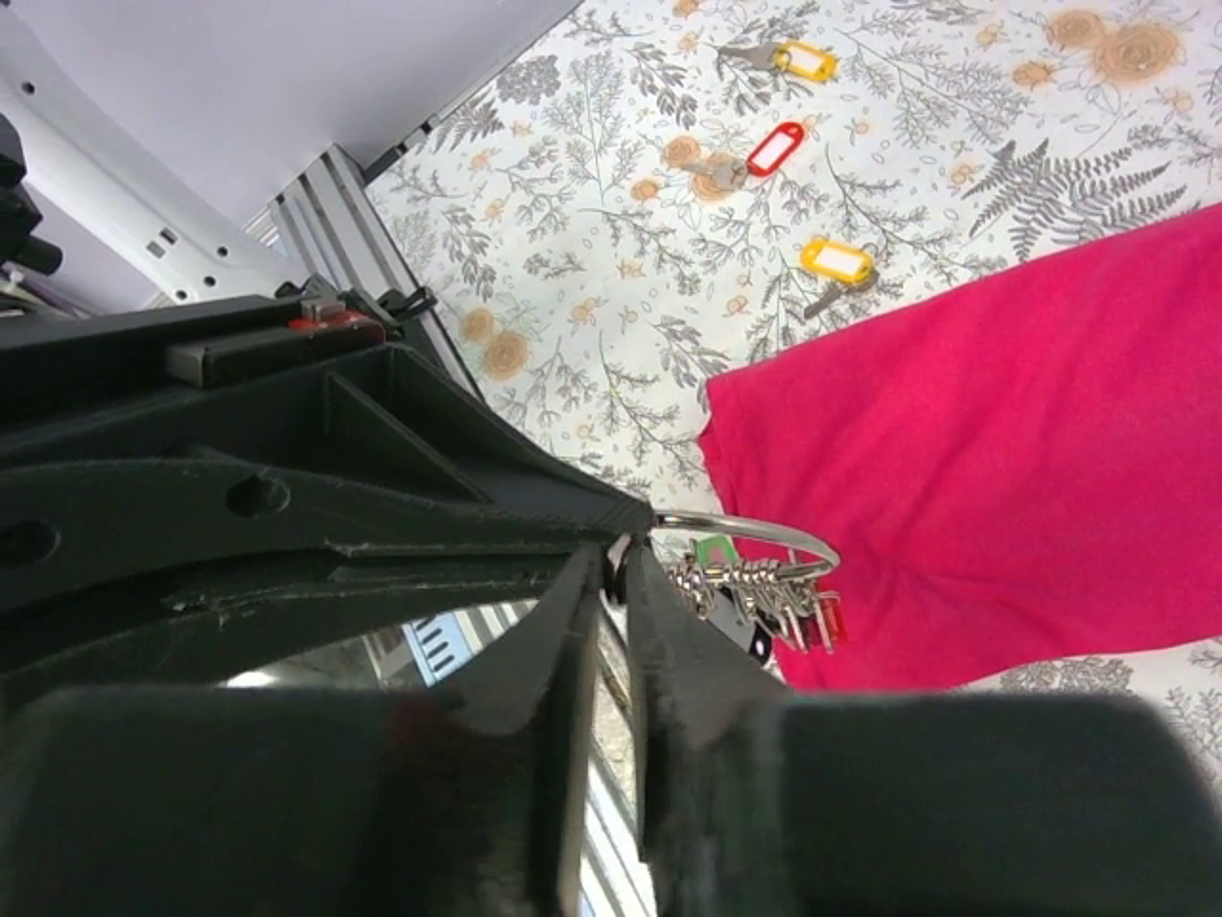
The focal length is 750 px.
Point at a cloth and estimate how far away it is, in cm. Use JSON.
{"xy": [1003, 444], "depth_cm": 40.0}
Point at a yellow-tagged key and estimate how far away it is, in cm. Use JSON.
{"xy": [795, 58], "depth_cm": 54.4}
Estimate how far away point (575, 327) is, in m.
0.55
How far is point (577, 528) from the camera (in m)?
0.15
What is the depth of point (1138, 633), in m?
0.36
